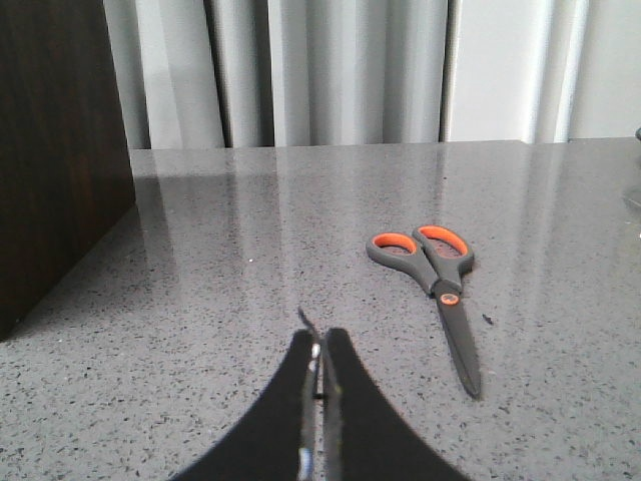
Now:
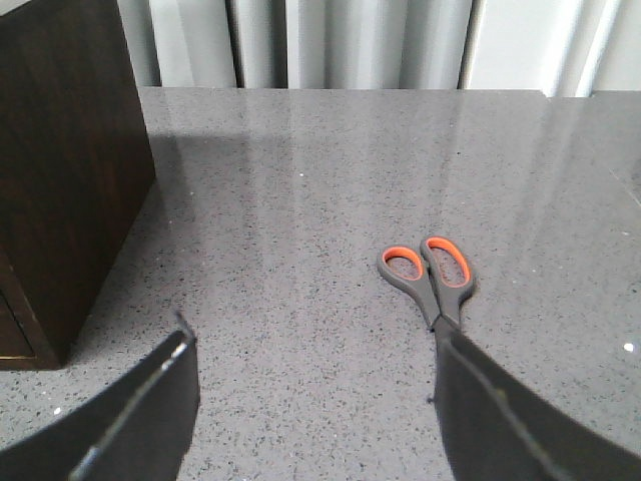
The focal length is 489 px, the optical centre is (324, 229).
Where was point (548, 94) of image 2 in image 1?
[527, 142]
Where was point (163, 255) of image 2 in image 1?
[135, 253]
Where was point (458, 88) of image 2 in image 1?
[439, 141]
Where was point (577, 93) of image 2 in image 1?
[555, 140]
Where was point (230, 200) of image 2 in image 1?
[212, 215]
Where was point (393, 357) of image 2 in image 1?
[389, 319]
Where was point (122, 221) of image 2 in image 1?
[93, 223]
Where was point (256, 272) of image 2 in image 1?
[236, 262]
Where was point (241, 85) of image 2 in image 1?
[229, 146]
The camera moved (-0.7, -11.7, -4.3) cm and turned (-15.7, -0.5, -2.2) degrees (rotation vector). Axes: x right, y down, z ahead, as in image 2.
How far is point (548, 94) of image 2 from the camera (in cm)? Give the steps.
Same point in image 1: (527, 142)
Lens distortion: small
Without the rotation = (527, 142) rotated by (15.7, 0.5, 2.2) degrees = (557, 1)
Parallax in y = 1 − 94 = -93 px
Pixels from centre = 1 − 229 = -228 px
Depth = (focal length × move down − pixels from centre × move ahead) ÷ parallax = (489 × (-11.7) − (-228) × (-4.3)) ÷ (-93) = (-5721.3 − 980.4) ÷ (-93) = -6701.7 ÷ (-93) = 72.1 cm
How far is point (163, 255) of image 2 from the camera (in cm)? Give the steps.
Same point in image 1: (135, 253)
Lens distortion: small
Without the rotation = (135, 253) rotated by (15.7, 0.5, 2.2) degrees = (137, 110)
Parallax in y = 110 − 255 = -145 px
Pixels from centre = 110 − 229 = -119 px
Depth = (focal length × move down − pixels from centre × move ahead) ÷ parallax = (489 × (-11.7) − (-119) × (-4.3)) ÷ (-145) = (-5721.3 − 511.7) ÷ (-145) = -6233 ÷ (-145) = 43.0 cm
